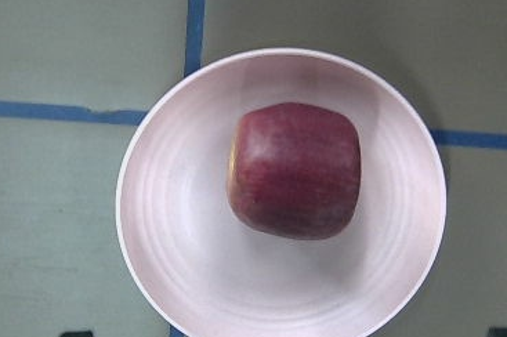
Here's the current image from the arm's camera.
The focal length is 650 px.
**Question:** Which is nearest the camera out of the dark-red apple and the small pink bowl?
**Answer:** dark-red apple

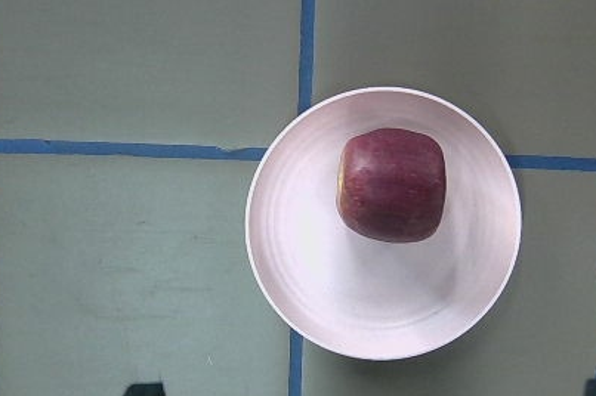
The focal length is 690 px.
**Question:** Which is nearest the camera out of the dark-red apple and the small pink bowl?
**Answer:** dark-red apple

